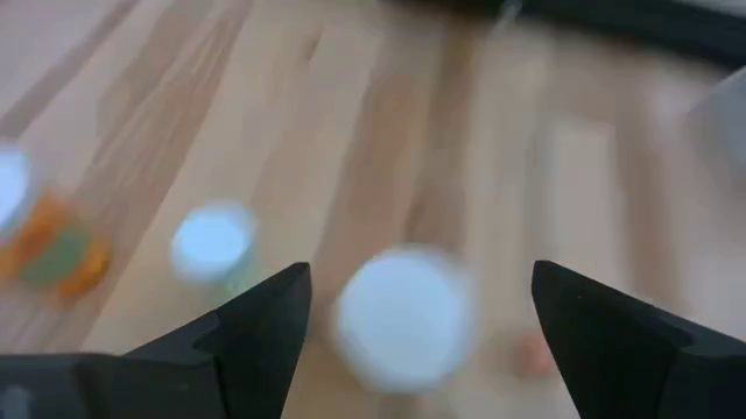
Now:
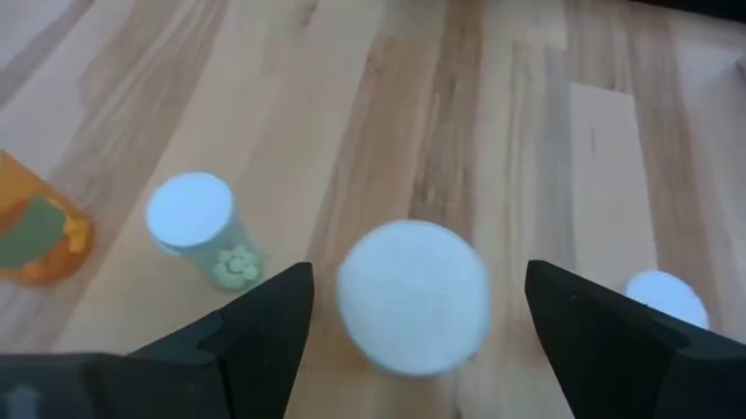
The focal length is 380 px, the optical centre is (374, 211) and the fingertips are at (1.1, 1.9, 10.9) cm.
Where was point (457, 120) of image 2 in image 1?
[450, 148]
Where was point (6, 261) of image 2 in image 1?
[36, 281]
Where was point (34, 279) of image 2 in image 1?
[56, 297]
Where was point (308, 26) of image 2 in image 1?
[310, 60]
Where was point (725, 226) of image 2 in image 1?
[688, 254]
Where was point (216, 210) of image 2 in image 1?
[234, 243]
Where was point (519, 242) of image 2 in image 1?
[502, 266]
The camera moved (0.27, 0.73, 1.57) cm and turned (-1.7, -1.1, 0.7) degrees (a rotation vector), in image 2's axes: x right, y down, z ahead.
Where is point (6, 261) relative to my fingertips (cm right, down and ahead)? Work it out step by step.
Same point in image 1: (36, 281)
Lens distortion: small
Without the rotation = (36, 281) rotated by (1.7, 1.1, -0.7) degrees = (51, 272)
Parallax in x = 51 - 6 = 45 px
Pixels from centre = 51 - 374 = -323 px
Depth = (focal length · move right - pixels from centre · move ahead) / parallax = (380 · 0.27 - (-323) · 1.57) / 45 = (102.6 - (-507.11)) / 45 = 609.71 / 45 = 13.5 cm
Right of the camera = (x - centre x) · depth / focal length = (6 - 374) · 13.5 / 380 = -13.1 cm
Down from the camera = (y - centre y) · depth / focal length = (261 - 211) · 13.5 / 380 = 1.8 cm
From the fingertips = (right, down, depth) - fingertips = (-13.1, 1.8, 13.5) - (1.1, 1.9, 10.9) = (-14.2, -0.1, 2.6) cm
Is that point where the fingertips would close? no
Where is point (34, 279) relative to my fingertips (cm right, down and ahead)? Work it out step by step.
Same point in image 1: (56, 297)
Lens distortion: small
Without the rotation = (56, 297) rotated by (1.7, 1.1, -0.7) degrees = (71, 288)
Parallax in x = 71 - 34 = 37 px
Pixels from centre = 71 - 374 = -303 px
Depth = (focal length · move right - pixels from centre · move ahead) / parallax = (380 · 0.27 - (-303) · 1.57) / 37 = (102.6 - (-475.71)) / 37 = 578.31 / 37 = 15.6 cm
Right of the camera ≈ -14.2 cm
Down from the camera ≈ 2.9 cm
From the fingertips = (right, down, depth) - fingertips = (-14.2, 2.9, 15.6) - (1.1, 1.9, 10.9) = (-15.3, 1.0, 4.7) cm
Is that point where the fingertips would close? no
